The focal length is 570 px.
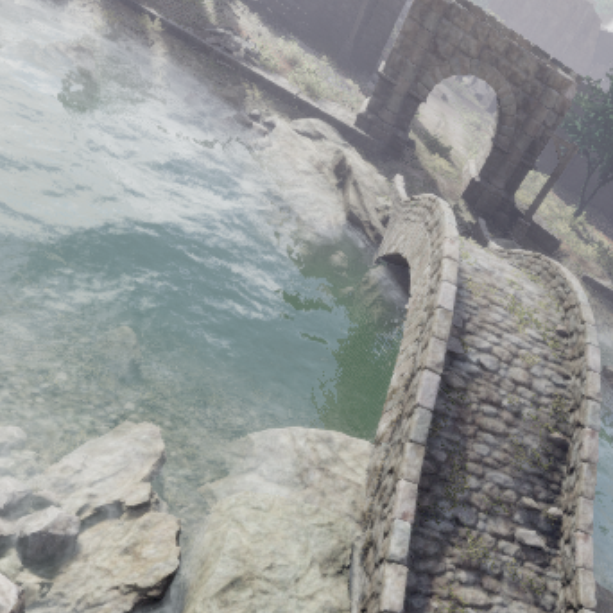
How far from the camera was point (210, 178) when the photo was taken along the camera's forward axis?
2131 centimetres

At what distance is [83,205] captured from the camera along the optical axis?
17.4 meters

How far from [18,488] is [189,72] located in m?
19.5

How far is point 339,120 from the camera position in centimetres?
2565

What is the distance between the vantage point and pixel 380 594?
7.97 meters

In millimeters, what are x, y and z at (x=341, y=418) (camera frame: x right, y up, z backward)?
(898, -2817, -14086)

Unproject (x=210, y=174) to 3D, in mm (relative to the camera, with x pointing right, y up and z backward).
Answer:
(-3004, 4232, -21471)

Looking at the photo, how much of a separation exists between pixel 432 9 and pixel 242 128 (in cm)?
876

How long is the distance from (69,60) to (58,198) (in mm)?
6218

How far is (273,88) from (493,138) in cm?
953

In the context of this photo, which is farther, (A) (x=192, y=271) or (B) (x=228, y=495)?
(A) (x=192, y=271)

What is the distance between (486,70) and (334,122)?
6.57 metres

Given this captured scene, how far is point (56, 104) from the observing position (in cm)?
2006

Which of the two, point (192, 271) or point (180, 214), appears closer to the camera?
point (192, 271)

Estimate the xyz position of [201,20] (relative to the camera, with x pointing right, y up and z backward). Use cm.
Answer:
(-392, 1143, -2736)

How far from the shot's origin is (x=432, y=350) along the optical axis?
34.3 feet

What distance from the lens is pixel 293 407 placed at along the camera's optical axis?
13695 mm

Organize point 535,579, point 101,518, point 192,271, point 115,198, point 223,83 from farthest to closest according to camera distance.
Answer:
1. point 223,83
2. point 115,198
3. point 192,271
4. point 535,579
5. point 101,518

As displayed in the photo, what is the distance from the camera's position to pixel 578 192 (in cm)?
4198

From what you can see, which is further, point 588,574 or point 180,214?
point 180,214

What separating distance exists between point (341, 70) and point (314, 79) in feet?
19.2

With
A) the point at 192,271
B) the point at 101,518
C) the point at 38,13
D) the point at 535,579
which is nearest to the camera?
the point at 101,518

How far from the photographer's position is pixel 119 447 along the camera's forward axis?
979cm
